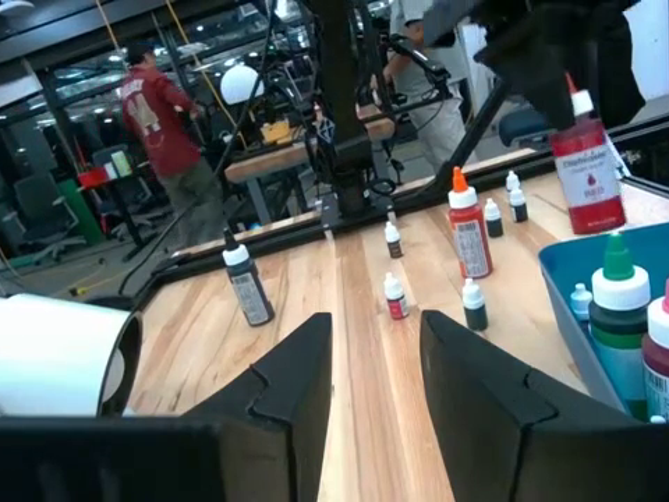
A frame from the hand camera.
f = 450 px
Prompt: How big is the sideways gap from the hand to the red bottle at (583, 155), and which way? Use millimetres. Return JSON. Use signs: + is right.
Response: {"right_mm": 157}

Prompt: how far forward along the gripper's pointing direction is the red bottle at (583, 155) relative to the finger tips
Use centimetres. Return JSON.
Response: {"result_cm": 21.7}

